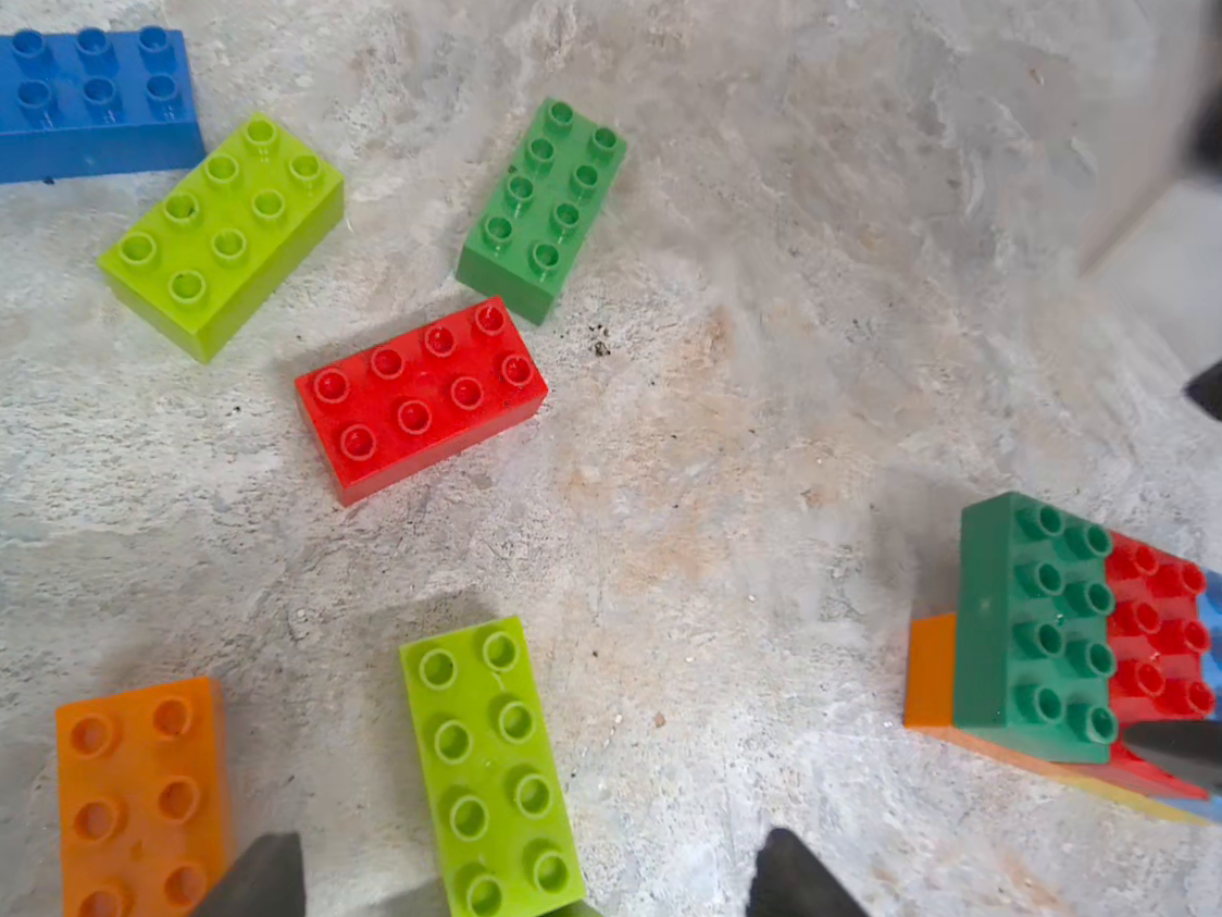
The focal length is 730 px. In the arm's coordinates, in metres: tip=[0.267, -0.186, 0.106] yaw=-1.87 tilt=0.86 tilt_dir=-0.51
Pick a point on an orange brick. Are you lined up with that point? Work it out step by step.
Orange brick: pixel (139, 743)
Where the gripper would land if it went straight down: (450, 807)
Error right in the picture ≈ -0.067 m
Error up in the picture ≈ 0.013 m
Picture right, in the arm's axes = (cos(yaw), sin(yaw)) = (cos(-1.87), sin(-1.87)) = (-0.295, -0.956)
Picture up, in the arm's axes = (-sin(yaw), cos(yaw)) = (0.956, -0.295)
Move = error right × picture right + error up × picture up = -0.067 × (-0.295, -0.956) + 0.013 × (0.956, -0.295) = (0.032, 0.060) m
Goal = tip + move = (0.267, -0.186) + (0.032, 0.060) = (0.299, -0.126) m
Length of the move = √(0.032² + 0.060²) = 0.068 m
Lined up (within 0.02 m)? 0.068 ≥ 0.02, so no
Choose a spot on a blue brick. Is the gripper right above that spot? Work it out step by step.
Blue brick: pixel (52, 103)
Where the gripper would land if it went straight down: (450, 807)
Error right in the picture ≈ -0.112 m
Error up in the picture ≈ 0.163 m
Picture right, in the arm's axes = (cos(yaw), sin(yaw)) = (cos(-1.87), sin(-1.87)) = (-0.295, -0.956)
Picture up, in the arm's axes = (-sin(yaw), cos(yaw)) = (0.956, -0.295)
Move = error right × picture right + error up × picture up = -0.112 × (-0.295, -0.956) + 0.163 × (0.956, -0.295) = (0.189, 0.059) m
Goal = tip + move = (0.267, -0.186) + (0.189, 0.059) = (0.456, -0.127) m
Length of the move = √(0.189² + 0.059²) = 0.198 m
Lined up (within 0.02 m)? 0.198 ≥ 0.02, so no
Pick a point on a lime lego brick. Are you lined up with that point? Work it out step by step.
Lime lego brick: pixel (256, 203)
Where the gripper would land if it went straight down: (450, 807)
Error right in the picture ≈ -0.058 m
Error up in the picture ≈ 0.141 m
Picture right, in the arm's axes = (cos(yaw), sin(yaw)) = (cos(-1.87), sin(-1.87)) = (-0.295, -0.956)
Picture up, in the arm's axes = (-sin(yaw), cos(yaw)) = (0.956, -0.295)
Move = error right × picture right + error up × picture up = -0.058 × (-0.295, -0.956) + 0.141 × (0.956, -0.295) = (0.152, 0.014) m
Goal = tip + move = (0.267, -0.186) + (0.152, 0.014) = (0.419, -0.172) m
Length of the move = √(0.152² + 0.014²) = 0.153 m
Lined up (within 0.02 m)? 0.153 ≥ 0.02, so no
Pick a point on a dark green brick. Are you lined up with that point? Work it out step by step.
Dark green brick: pixel (1038, 603)
Where the gripper would land if it went straight down: (450, 807)
Error right in the picture ≈ 0.159 m
Error up in the picture ≈ 0.045 m
Picture right, in the arm's axes = (cos(yaw), sin(yaw)) = (cos(-1.87), sin(-1.87)) = (-0.295, -0.956)
Picture up, in the arm's axes = (-sin(yaw), cos(yaw)) = (0.956, -0.295)
Move = error right × picture right + error up × picture up = 0.159 × (-0.295, -0.956) + 0.045 × (0.956, -0.295) = (-0.004, -0.165) m
Goal = tip + move = (0.267, -0.186) + (-0.004, -0.165) = (0.263, -0.351) m
Length of the move = √((-0.004)² + (-0.165)²) = 0.165 m
Lined up (within 0.02 m)? 0.165 ≥ 0.02, so no
